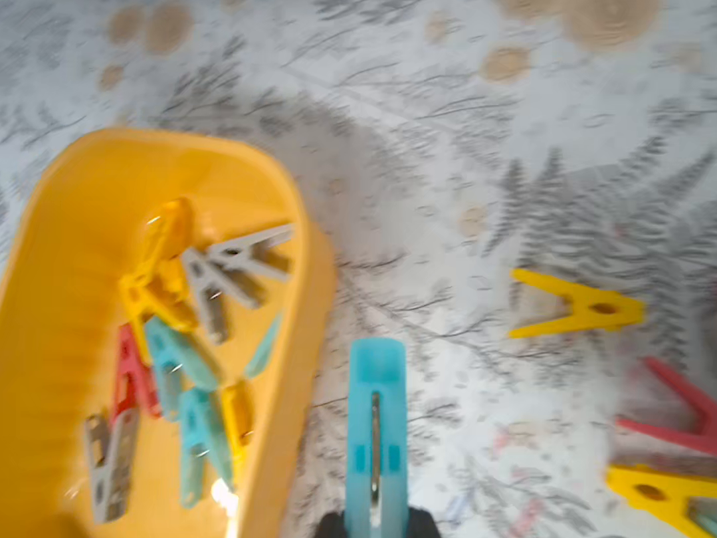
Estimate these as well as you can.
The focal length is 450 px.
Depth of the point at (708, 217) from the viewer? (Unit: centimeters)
19.3 cm or so.
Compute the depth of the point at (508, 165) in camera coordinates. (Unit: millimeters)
I'd say 228 mm.
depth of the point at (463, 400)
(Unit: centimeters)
Maybe 21.1 cm.
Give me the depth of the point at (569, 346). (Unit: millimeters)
Its depth is about 200 mm.
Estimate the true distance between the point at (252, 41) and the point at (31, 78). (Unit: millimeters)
About 201 mm, straight-line.
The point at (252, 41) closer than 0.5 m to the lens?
yes
